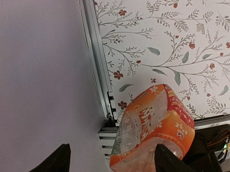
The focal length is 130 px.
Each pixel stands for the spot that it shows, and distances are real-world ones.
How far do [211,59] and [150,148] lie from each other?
201mm

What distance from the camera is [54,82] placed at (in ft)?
0.65

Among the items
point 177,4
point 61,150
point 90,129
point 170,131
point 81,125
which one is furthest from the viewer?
point 90,129

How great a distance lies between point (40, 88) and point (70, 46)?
117 mm

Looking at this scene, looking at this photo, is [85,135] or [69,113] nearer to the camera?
[69,113]

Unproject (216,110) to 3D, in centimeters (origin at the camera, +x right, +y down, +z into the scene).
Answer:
(21.2, 5.0, 21.4)

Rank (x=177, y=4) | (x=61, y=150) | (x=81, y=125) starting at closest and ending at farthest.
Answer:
(x=61, y=150) < (x=177, y=4) < (x=81, y=125)

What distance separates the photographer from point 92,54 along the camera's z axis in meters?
0.29

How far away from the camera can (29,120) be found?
0.14m

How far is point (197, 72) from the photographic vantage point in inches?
8.35

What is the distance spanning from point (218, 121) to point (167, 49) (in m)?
0.19

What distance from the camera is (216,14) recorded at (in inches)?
6.74

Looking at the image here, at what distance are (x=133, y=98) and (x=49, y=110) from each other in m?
0.16

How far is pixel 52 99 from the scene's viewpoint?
19.2 centimetres

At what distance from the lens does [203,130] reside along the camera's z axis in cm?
23.0

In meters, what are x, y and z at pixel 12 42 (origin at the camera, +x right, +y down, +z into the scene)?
(-0.130, -0.056, 0.126)

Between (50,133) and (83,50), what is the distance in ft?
0.66

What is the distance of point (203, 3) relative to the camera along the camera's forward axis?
17.4cm

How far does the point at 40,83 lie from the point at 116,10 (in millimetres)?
190

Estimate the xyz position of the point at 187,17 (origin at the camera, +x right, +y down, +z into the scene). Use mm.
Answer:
(134, -124, 192)

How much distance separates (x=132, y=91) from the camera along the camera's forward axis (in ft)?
0.85

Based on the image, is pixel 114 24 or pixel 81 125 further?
pixel 81 125
